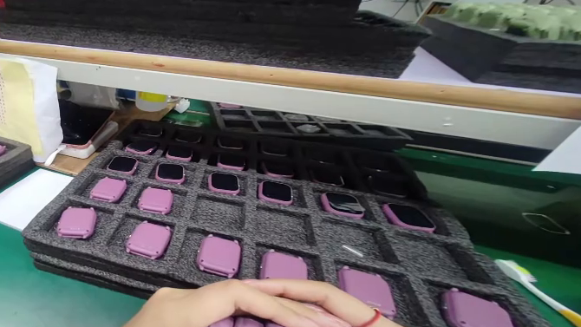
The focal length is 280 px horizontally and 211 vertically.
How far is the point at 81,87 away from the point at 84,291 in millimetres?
562

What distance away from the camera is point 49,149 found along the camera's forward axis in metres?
0.32

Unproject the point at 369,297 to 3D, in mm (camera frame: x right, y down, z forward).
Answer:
(59, 147, 287)

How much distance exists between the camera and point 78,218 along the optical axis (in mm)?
227

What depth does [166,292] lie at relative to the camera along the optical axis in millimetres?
161

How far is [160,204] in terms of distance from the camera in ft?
0.95

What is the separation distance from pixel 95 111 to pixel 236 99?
0.965ft

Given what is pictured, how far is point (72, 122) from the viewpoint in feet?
1.22

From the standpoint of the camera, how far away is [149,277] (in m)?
0.22

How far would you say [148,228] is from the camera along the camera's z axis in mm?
254

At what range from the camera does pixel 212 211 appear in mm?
331

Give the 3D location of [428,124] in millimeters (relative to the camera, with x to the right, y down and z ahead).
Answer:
(102, -43, 337)

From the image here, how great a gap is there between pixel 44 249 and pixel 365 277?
29.9cm

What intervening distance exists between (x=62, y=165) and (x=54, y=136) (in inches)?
3.38

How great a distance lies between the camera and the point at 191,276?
8.83 inches

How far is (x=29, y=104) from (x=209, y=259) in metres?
0.35

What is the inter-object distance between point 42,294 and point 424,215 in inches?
17.61

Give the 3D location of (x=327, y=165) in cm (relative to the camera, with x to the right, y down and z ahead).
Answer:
(4.6, 0.4, 49.3)
